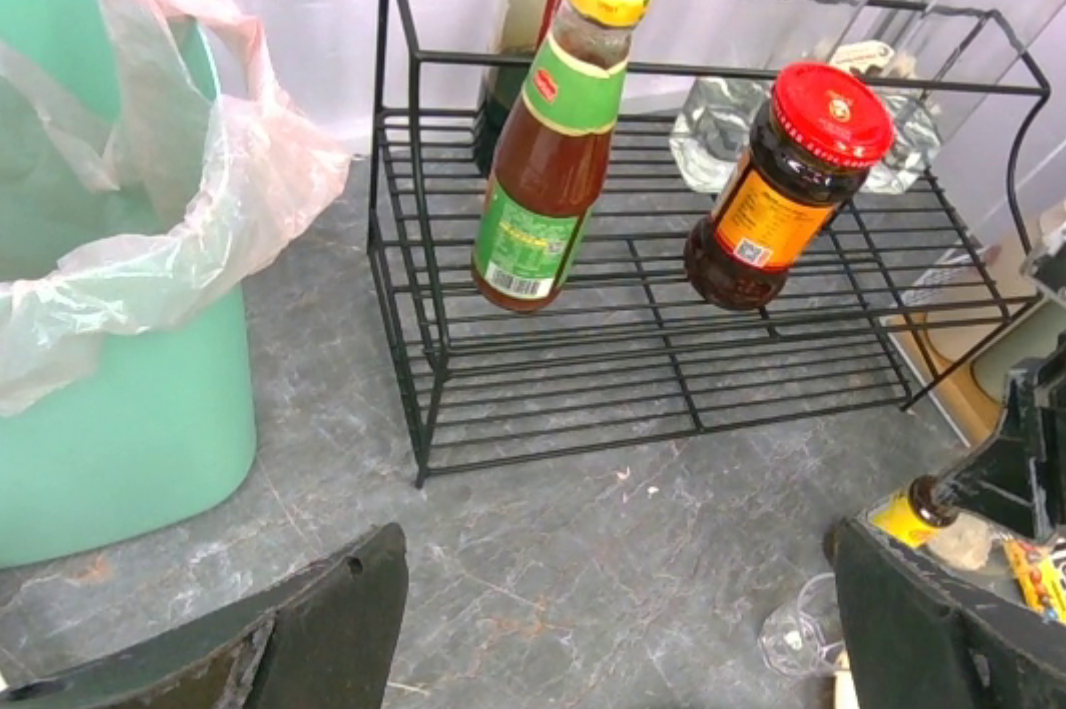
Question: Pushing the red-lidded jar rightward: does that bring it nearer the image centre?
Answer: no

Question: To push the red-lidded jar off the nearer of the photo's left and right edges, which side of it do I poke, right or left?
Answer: left

